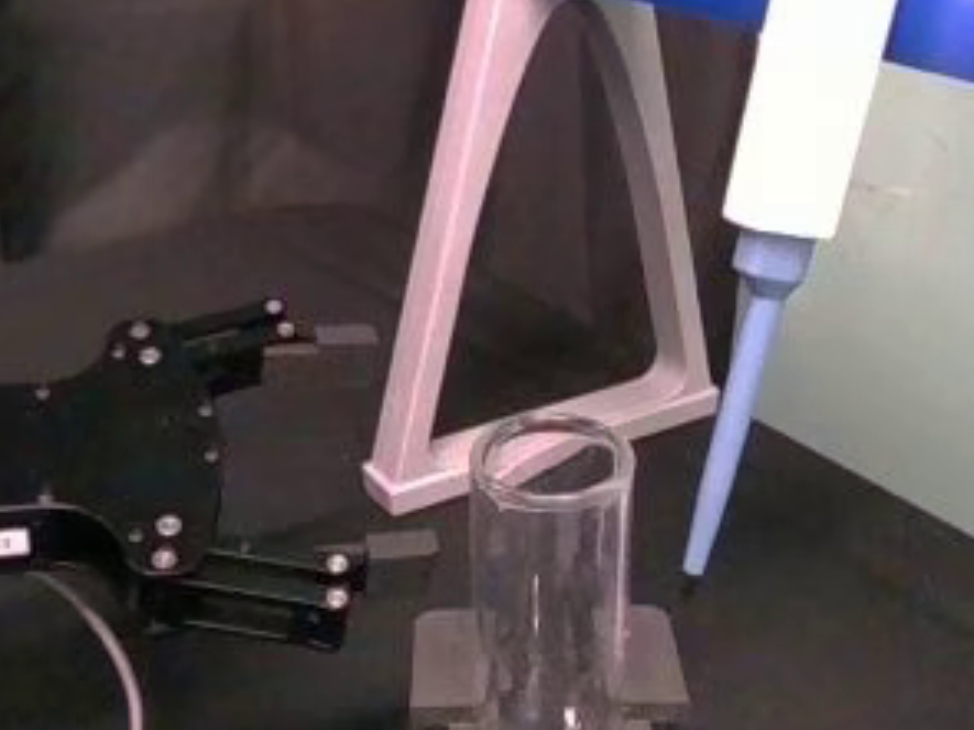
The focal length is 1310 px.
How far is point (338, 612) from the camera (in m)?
0.318
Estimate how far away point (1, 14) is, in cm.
71.7
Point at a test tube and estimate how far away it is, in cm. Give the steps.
Position in the image: (553, 470)
Edge pixels: (484, 664), (620, 663)
Size in pixels = sqrt((620 - 484)^2 + (664 - 663)^2) = 136 px
Real size ≈ 1.5 cm
Distance = focal length * real size / size in pixels = 1310 * 1.5 / 136 = 14.4 cm
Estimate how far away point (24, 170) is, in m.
0.755
